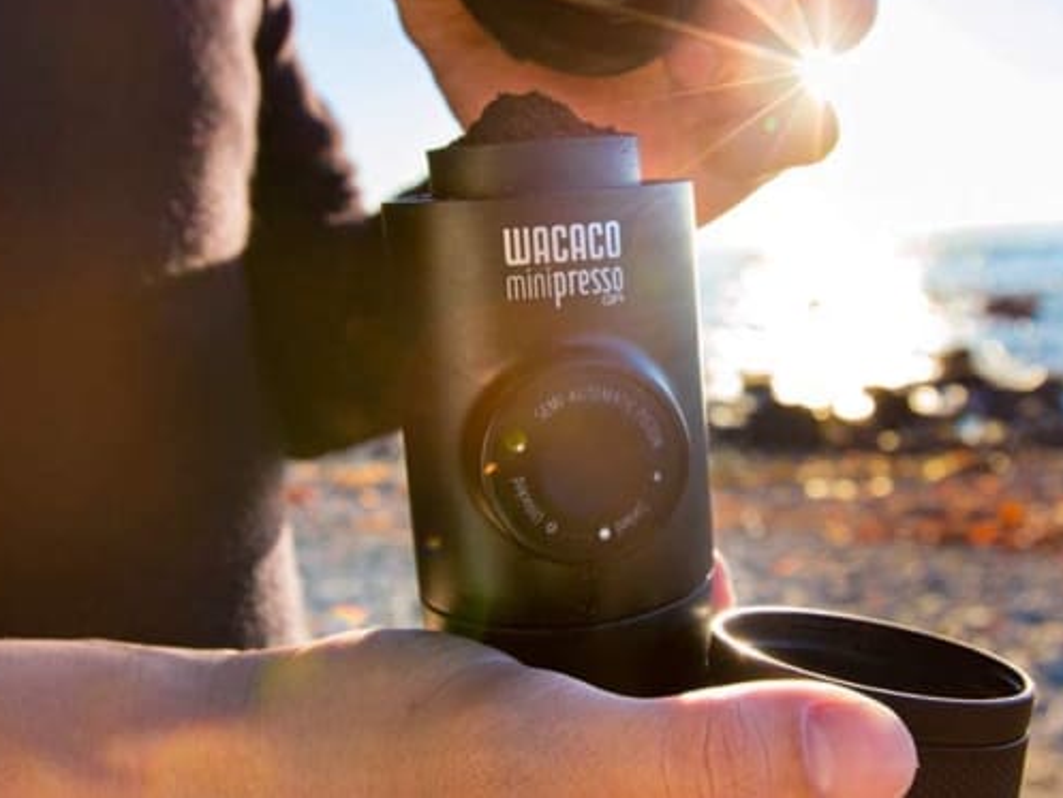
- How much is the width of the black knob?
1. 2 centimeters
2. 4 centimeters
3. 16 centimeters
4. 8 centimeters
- 2.
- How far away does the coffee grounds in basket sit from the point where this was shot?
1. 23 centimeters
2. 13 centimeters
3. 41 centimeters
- 3.
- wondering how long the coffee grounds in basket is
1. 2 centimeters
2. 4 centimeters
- 2.
